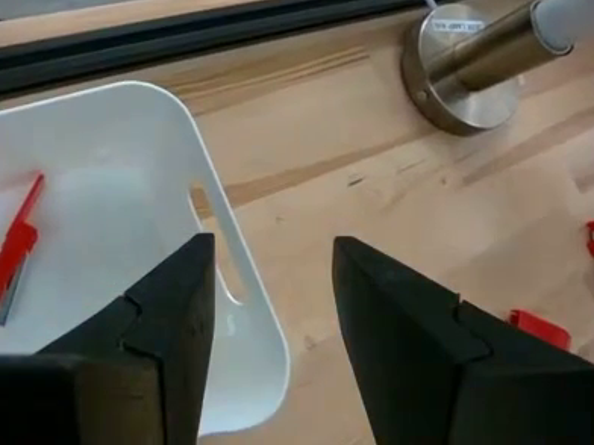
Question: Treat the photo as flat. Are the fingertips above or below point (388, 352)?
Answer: above

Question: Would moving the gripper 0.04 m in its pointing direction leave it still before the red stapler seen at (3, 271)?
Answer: yes

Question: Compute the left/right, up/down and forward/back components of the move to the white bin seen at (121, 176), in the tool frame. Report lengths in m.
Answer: 0.07 m to the left; 0.03 m down; 0.15 m forward

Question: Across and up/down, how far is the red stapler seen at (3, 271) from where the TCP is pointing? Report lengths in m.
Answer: 0.11 m to the left; 0.06 m down

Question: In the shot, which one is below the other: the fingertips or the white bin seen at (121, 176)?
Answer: the fingertips

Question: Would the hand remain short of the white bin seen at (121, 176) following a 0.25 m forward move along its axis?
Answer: no

